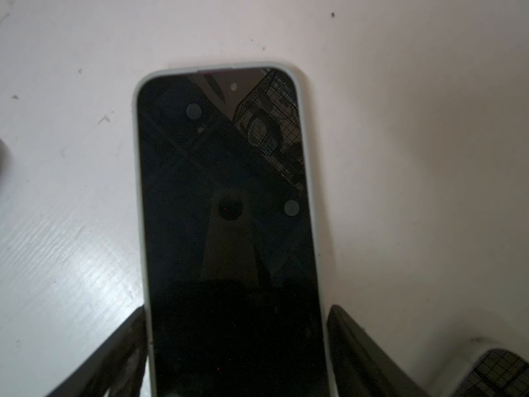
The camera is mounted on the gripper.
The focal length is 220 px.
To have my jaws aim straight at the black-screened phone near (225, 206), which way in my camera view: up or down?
up
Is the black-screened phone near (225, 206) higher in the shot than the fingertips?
yes
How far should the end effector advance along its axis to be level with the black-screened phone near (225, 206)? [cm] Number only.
2.4
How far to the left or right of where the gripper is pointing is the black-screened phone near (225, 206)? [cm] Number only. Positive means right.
-0.4
